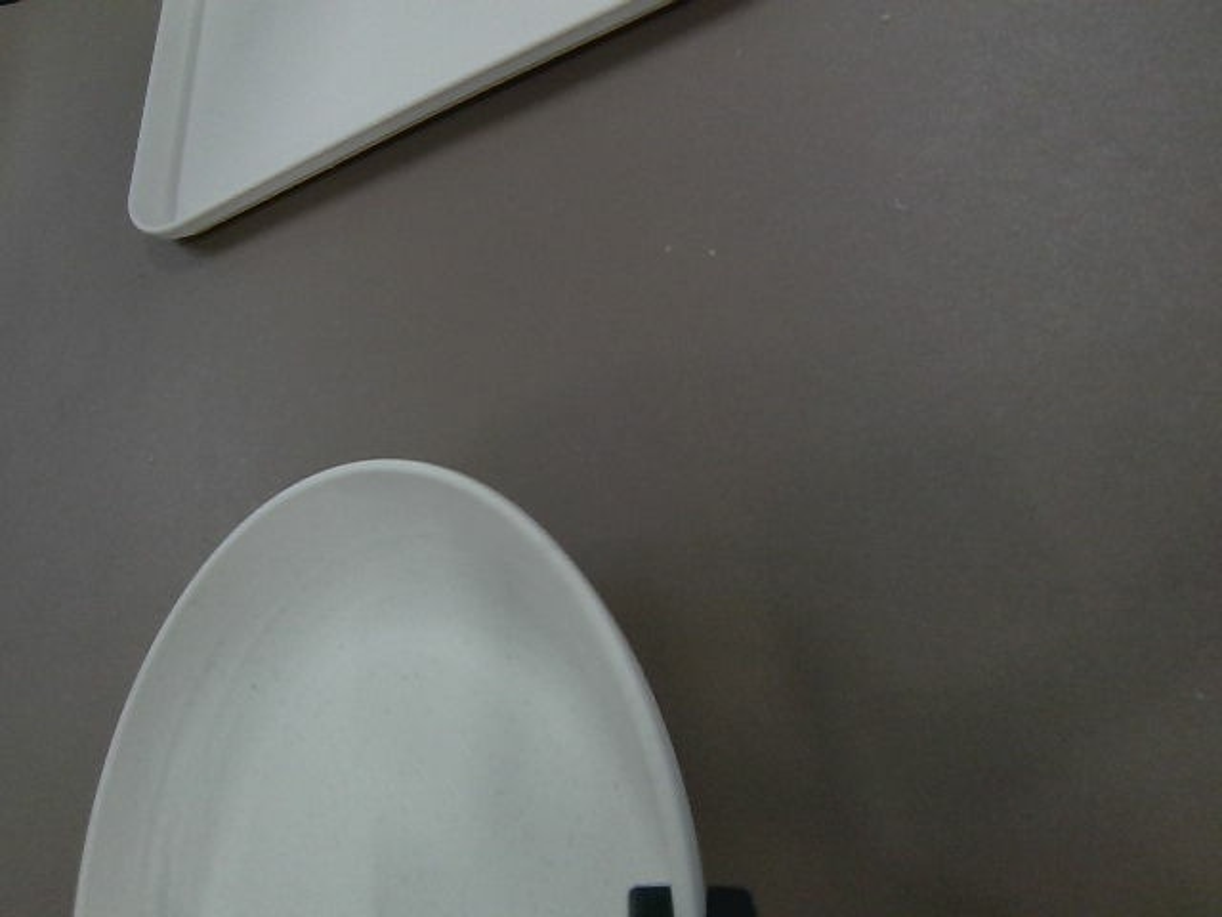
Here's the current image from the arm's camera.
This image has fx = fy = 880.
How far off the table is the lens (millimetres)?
205 mm
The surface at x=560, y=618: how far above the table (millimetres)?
25 mm
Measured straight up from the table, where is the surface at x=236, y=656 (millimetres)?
24 mm
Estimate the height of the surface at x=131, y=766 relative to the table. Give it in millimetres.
25 mm
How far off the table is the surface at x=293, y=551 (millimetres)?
36 mm
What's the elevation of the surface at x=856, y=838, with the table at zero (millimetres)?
0 mm
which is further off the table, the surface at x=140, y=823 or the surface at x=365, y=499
The surface at x=365, y=499
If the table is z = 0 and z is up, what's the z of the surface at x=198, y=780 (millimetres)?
16 mm
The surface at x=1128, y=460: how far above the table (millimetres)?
0 mm
